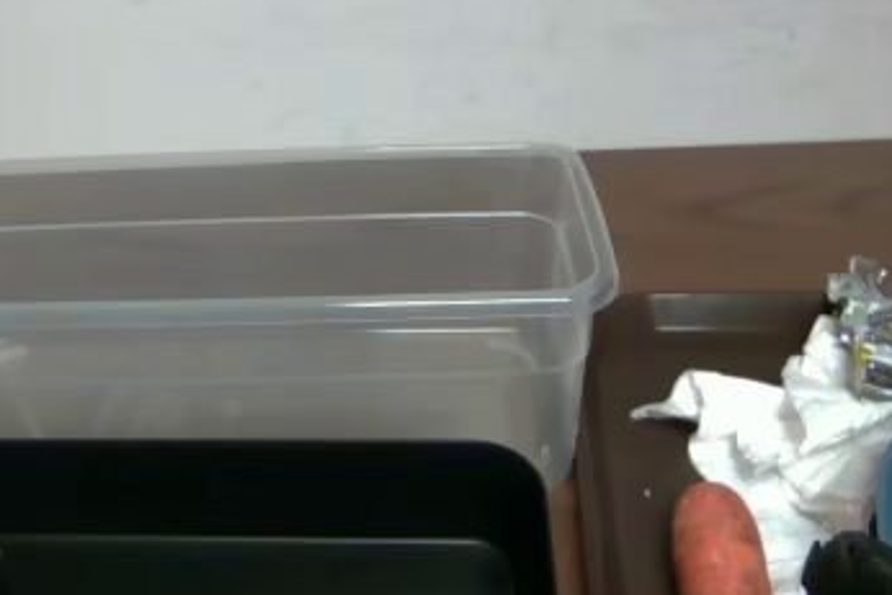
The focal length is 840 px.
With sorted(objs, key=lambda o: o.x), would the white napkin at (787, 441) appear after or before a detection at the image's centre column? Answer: after
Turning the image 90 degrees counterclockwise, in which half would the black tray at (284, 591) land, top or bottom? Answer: bottom
